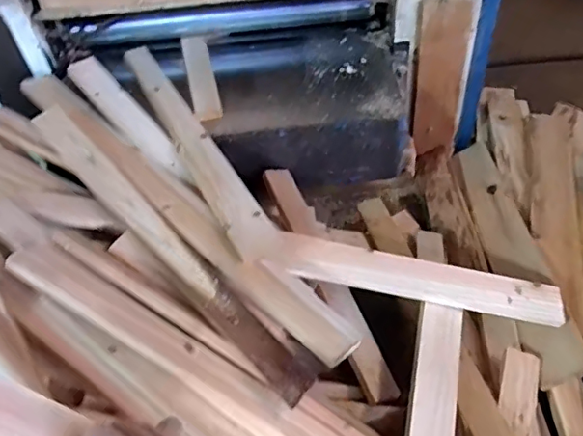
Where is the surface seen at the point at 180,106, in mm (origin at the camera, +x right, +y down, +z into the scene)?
(-161, -162, 785)

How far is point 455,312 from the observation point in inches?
26.32

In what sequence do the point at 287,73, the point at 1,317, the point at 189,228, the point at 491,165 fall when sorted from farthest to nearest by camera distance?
the point at 491,165, the point at 287,73, the point at 189,228, the point at 1,317

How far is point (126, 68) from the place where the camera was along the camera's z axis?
909 millimetres

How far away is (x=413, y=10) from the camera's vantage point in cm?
80.5

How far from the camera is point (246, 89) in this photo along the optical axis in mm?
833

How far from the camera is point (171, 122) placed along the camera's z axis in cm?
75.5

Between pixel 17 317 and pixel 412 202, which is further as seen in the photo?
pixel 412 202

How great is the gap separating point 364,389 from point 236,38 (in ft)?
2.010

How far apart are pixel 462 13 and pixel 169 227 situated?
530mm

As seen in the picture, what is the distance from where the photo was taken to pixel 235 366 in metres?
0.567

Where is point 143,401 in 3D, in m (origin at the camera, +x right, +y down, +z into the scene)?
(-0.153, 0.190, 0.557)

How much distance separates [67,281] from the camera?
57.2 cm

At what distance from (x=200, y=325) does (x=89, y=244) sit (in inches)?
7.31

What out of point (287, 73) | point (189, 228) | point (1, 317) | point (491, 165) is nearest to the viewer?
point (1, 317)

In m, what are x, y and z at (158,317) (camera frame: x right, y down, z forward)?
(-0.144, 0.108, 0.585)

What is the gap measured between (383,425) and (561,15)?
1.939 m

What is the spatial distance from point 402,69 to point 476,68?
5.70 inches

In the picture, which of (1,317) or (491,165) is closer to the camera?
(1,317)

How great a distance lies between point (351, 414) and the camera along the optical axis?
639 mm

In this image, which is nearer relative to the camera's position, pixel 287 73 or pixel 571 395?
pixel 571 395

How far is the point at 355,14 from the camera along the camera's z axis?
2.888ft

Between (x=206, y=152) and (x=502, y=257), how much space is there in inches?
18.19
